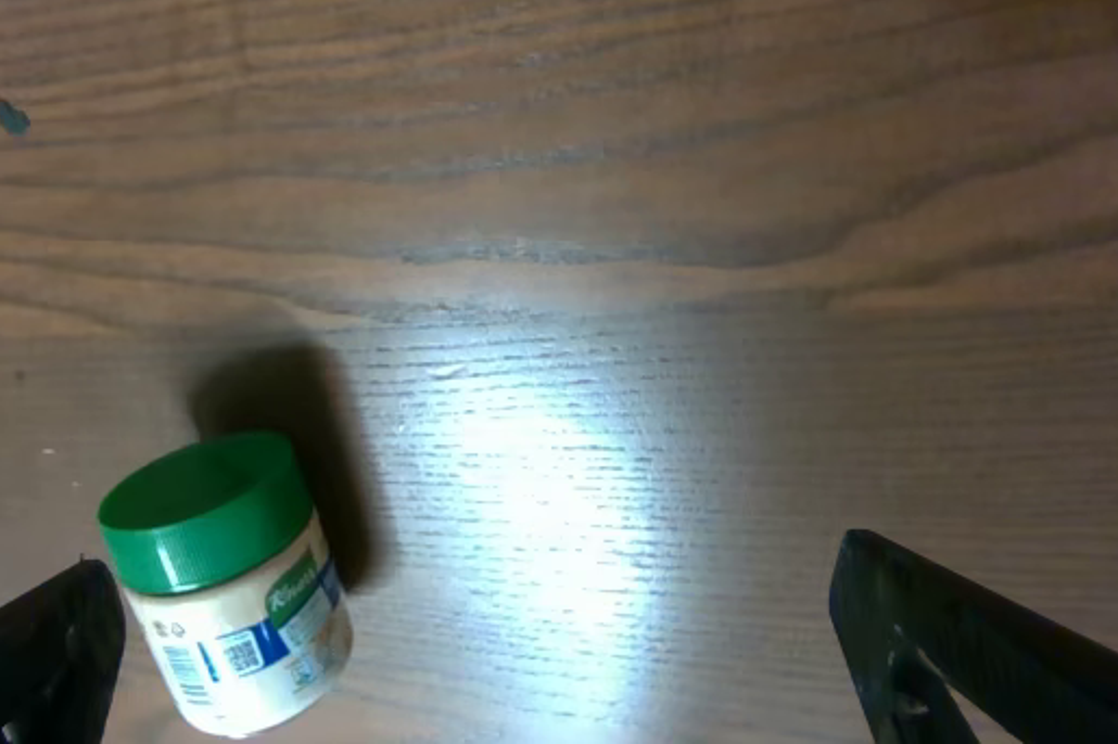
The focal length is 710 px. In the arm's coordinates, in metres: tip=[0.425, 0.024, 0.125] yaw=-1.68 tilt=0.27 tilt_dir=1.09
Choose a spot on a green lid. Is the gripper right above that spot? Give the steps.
Green lid: pixel (207, 512)
Going straight down, the gripper lands at: (568, 325)
Offset right in the image ≈ -0.097 m
Offset up in the image ≈ -0.049 m
Image right, in the arm's axes = (cos(yaw), sin(yaw)) = (cos(-1.68), sin(-1.68)) = (-0.109, -0.994)
Image up, in the arm's axes = (-sin(yaw), cos(yaw)) = (0.994, -0.109)
Move = offset right × image right + offset up × image up = -0.097 × (-0.109, -0.994) + (-0.049) × (0.994, -0.109) = (-0.038, 0.102) m
New position = tip + move = (0.425, 0.024) + (-0.038, 0.102) = (0.387, 0.126) m
Length of the move = √((-0.038)² + 0.102²) = 0.109 m
Lined up (within 0.02 m)? 0.109 ≥ 0.02, so no
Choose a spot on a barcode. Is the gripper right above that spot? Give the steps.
Barcode: pixel (176, 656)
Going straight down, the gripper lands at: (568, 325)
Offset right in the image ≈ -0.110 m
Offset up in the image ≈ -0.099 m
Image right, in the arm's axes = (cos(yaw), sin(yaw)) = (cos(-1.68), sin(-1.68)) = (-0.109, -0.994)
Image up, in the arm's axes = (-sin(yaw), cos(yaw)) = (0.994, -0.109)
Move = offset right × image right + offset up × image up = -0.110 × (-0.109, -0.994) + (-0.099) × (0.994, -0.109) = (-0.086, 0.120) m
New position = tip + move = (0.425, 0.024) + (-0.086, 0.120) = (0.339, 0.144) m
Length of the move = √((-0.086)² + 0.120²) = 0.148 m
Lined up (within 0.02 m)? 0.148 ≥ 0.02, so no
